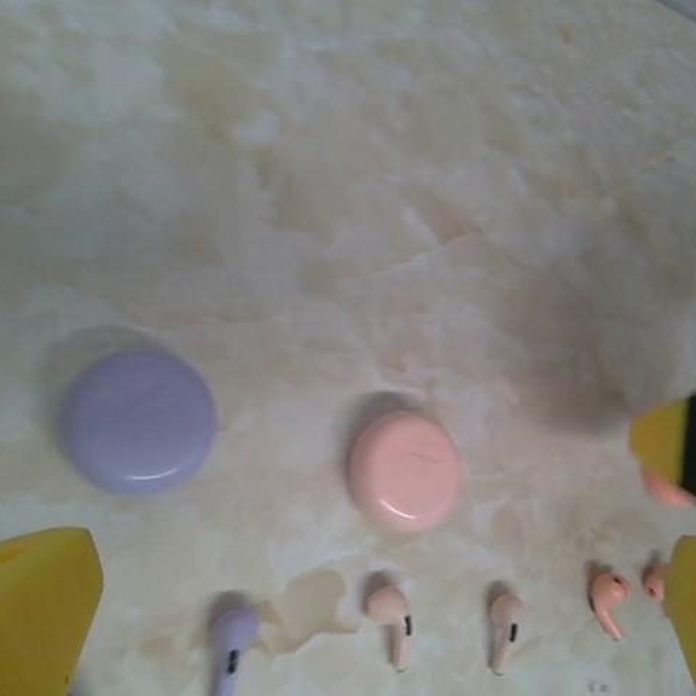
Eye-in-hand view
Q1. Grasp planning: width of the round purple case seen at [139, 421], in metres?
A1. 0.048 metres

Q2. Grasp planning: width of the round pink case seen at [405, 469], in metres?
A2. 0.049 metres

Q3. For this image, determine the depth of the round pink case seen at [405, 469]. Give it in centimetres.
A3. 23.0 centimetres

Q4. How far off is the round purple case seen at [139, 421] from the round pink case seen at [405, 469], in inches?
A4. 4.0 inches

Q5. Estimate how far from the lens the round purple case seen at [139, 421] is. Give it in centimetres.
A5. 18.5 centimetres

